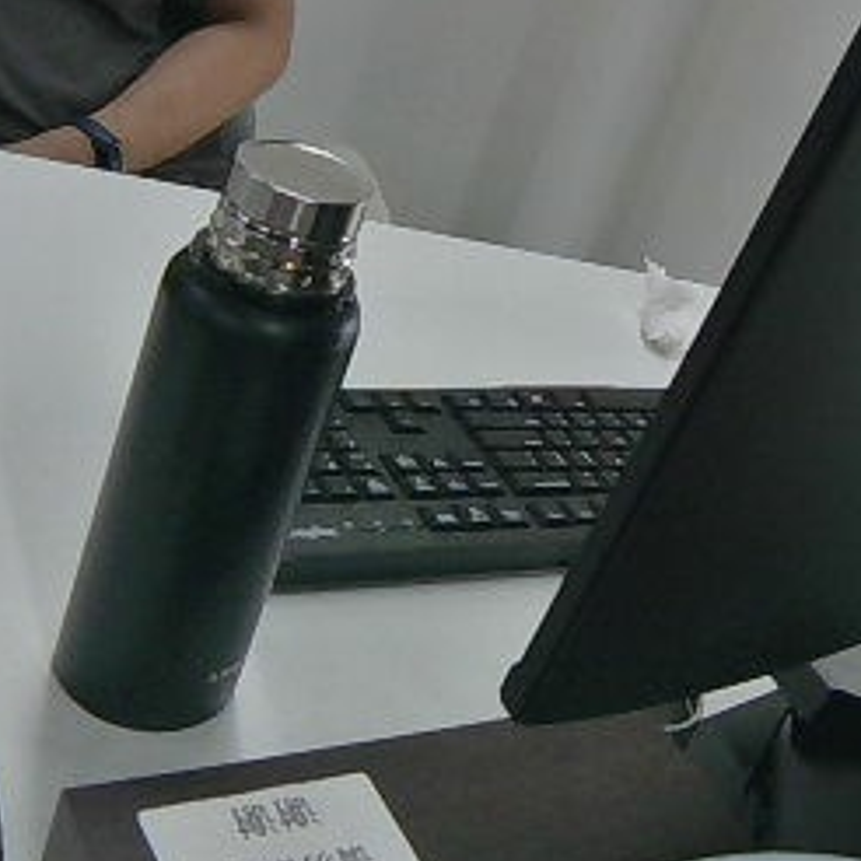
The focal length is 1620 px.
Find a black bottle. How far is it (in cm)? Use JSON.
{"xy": [253, 334], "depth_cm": 54.4}
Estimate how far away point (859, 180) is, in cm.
40.7
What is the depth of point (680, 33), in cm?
212.5
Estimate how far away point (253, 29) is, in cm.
132.6
